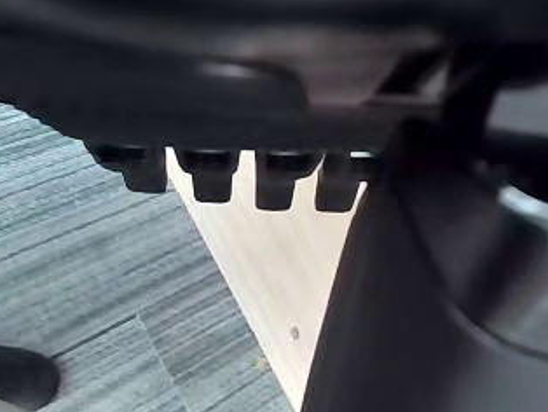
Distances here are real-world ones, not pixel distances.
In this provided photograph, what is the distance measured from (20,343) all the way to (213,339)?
0.212m

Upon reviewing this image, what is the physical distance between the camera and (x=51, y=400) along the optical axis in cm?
52.2

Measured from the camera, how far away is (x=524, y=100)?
0.173 ft

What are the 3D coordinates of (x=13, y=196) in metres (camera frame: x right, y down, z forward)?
(-0.287, -0.011, 0.561)

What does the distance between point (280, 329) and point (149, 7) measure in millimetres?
567

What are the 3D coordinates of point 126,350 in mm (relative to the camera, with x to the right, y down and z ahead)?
(-166, 161, 565)

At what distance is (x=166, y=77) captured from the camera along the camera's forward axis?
0.186ft

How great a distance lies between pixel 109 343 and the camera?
22.04 inches

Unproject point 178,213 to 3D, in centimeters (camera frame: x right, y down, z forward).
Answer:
(-11.8, 0.9, 63.5)

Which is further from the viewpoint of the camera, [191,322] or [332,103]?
[191,322]

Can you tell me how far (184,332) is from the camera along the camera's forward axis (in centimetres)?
59.7

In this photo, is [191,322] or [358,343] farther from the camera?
[191,322]

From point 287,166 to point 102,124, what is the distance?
0.154ft

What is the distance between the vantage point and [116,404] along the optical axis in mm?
545

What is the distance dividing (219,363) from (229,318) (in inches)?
2.19

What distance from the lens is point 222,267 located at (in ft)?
2.070

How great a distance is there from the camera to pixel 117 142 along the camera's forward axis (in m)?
0.075

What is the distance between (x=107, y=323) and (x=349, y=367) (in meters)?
0.551

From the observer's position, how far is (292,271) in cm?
60.2

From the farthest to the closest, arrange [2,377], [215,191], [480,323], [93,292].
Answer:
[93,292]
[2,377]
[215,191]
[480,323]

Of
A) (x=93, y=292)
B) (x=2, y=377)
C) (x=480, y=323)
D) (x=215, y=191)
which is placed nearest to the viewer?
(x=480, y=323)

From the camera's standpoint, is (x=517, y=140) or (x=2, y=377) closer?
(x=517, y=140)
